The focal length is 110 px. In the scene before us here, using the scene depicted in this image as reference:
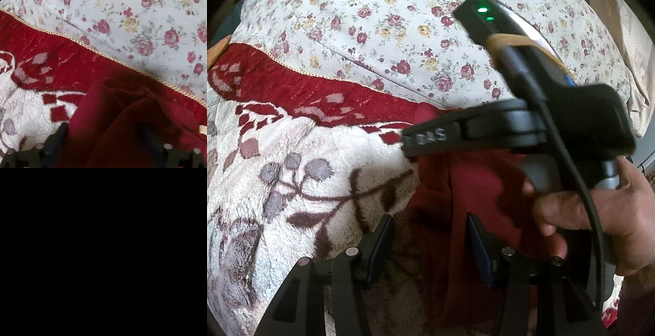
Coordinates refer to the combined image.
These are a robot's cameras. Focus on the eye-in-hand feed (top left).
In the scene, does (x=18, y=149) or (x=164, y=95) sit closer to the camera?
(x=18, y=149)

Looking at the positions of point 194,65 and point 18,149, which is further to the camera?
point 194,65

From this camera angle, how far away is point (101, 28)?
172 millimetres

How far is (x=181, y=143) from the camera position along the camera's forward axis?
0.094 meters

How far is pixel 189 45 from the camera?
0.120 metres

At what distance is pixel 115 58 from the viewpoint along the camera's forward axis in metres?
0.198

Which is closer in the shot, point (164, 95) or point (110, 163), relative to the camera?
point (110, 163)

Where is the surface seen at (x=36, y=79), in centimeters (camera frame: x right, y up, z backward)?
(-10.7, 1.0, -15.2)

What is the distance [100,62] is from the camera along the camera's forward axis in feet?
0.613

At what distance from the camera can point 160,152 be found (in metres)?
0.059

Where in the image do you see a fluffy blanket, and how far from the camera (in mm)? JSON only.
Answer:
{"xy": [17, 107], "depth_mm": 123}

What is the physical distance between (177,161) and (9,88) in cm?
22.2

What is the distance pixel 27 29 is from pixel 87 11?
18.8cm

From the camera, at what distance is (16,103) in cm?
12.7

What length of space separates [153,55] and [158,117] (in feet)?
0.335

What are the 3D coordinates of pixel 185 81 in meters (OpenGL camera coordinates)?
(0.146, 0.009, -0.154)

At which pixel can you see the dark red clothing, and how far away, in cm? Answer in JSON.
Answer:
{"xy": [116, 134], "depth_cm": 9.4}

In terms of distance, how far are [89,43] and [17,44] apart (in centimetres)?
19.5

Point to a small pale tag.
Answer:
(204,130)

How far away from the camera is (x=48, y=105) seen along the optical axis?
130 mm
